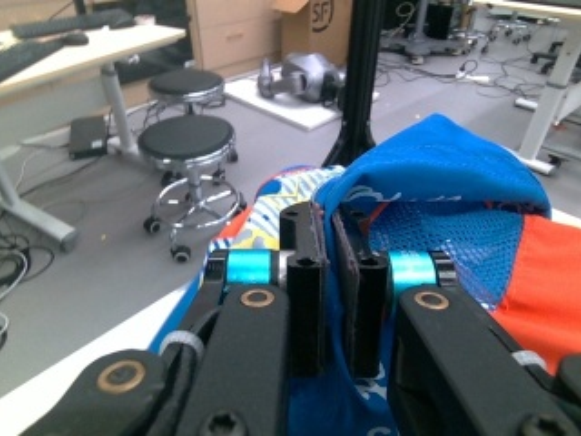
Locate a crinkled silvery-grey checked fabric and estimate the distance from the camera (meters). crinkled silvery-grey checked fabric not visible
how far point (436, 80) from point (431, 71)
(Unit: meters) No need to be exact. 0.2
Depth reading at the fabric at (334, 300) (meters)? No need to be exact. 0.1
